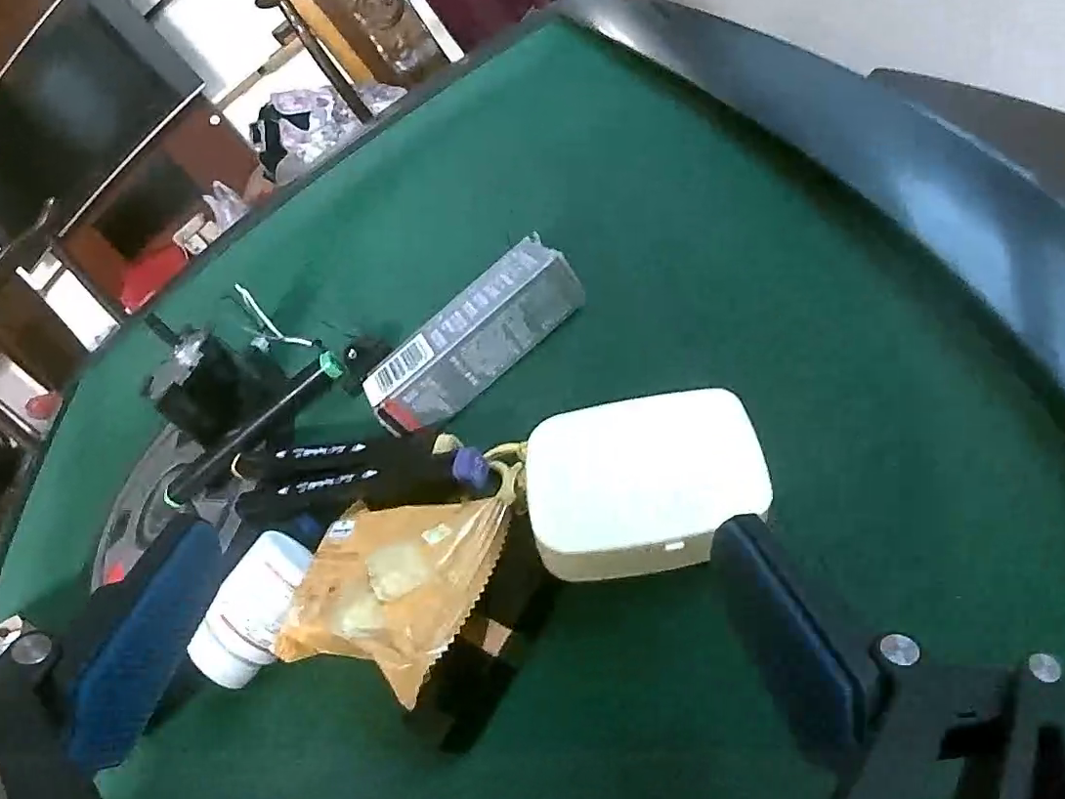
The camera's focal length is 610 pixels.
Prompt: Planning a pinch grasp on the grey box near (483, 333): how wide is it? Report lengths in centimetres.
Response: about 3.6 cm

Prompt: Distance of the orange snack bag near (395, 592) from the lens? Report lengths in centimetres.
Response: about 15.2 cm

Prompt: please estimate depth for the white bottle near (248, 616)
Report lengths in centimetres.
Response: about 19.2 cm

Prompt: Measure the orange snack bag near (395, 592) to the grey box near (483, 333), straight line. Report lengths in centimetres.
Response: about 10.8 cm

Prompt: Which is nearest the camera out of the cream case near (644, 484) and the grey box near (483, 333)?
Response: the cream case

